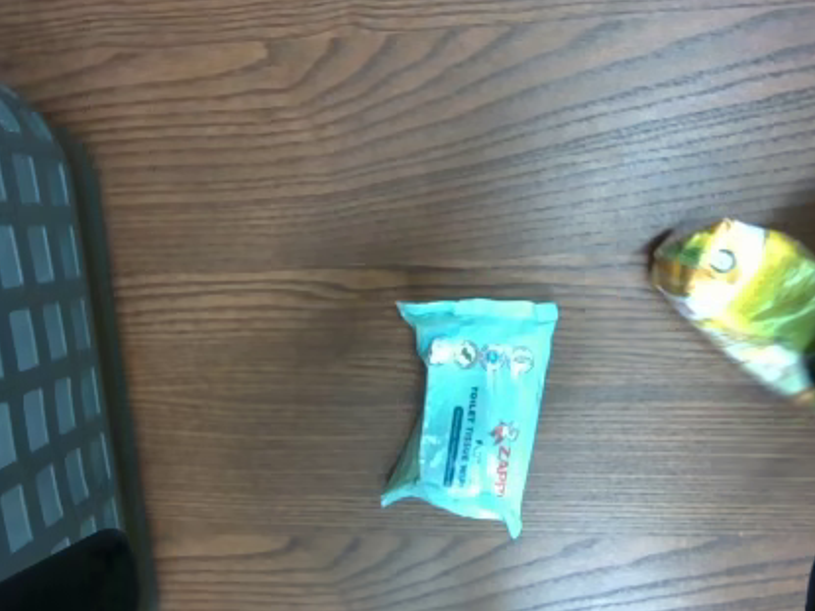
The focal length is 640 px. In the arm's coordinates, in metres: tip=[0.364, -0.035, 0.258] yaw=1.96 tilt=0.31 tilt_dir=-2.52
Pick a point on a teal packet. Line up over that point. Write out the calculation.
Teal packet: at (484, 338)
Spot straight below the gripper: (493, 333)
Error right in the picture ≈ -0.005 m
Error up in the picture ≈ -0.003 m
Picture right, in the arm's axes = (cos(yaw), sin(yaw)) = (cos(1.96), sin(1.96)) = (-0.379, 0.925)
Picture up, in the arm's axes = (-sin(yaw), cos(yaw)) = (-0.925, -0.379)
Move = error right * picture right + error up * picture up = -0.005 * (-0.379, 0.925) + (-0.003) * (-0.925, -0.379) = (0.005, -0.003) m
Target = tip + move = (0.364, -0.035) + (0.005, -0.003) = (0.369, -0.038) m
Length of the move = sqrt(0.005^2 + (-0.003)^2) = 0.006 m
Lined up before moving (within 0.02 m)? 0.006 < 0.02, so yes
